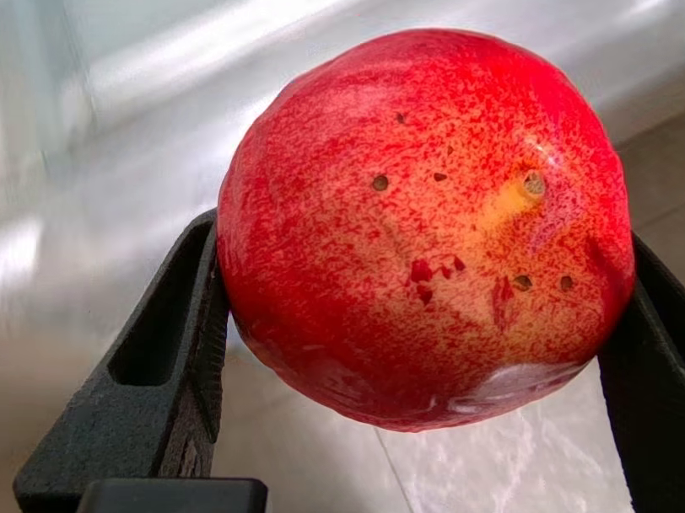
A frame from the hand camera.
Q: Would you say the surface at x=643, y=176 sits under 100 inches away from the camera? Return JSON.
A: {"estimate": true}
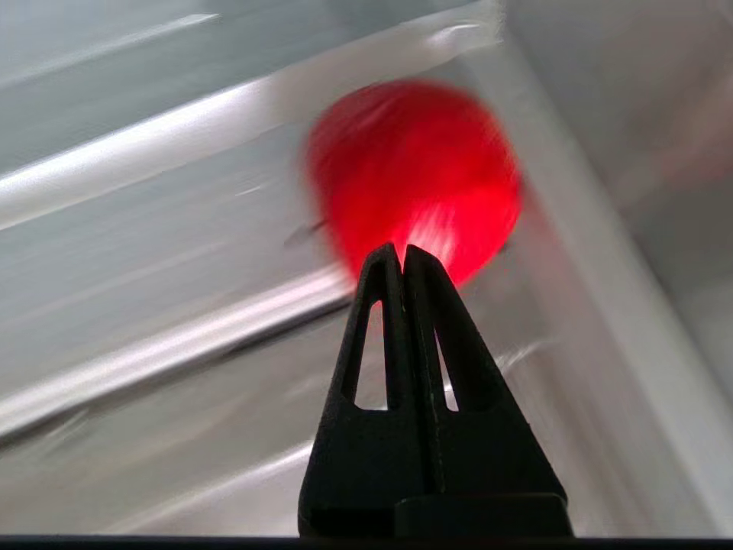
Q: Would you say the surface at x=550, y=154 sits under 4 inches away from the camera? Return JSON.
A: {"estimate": false}
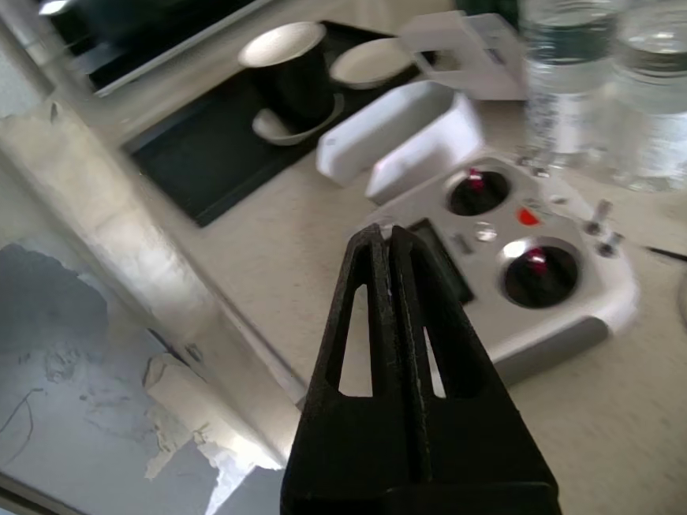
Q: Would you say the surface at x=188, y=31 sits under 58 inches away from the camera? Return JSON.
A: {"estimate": true}
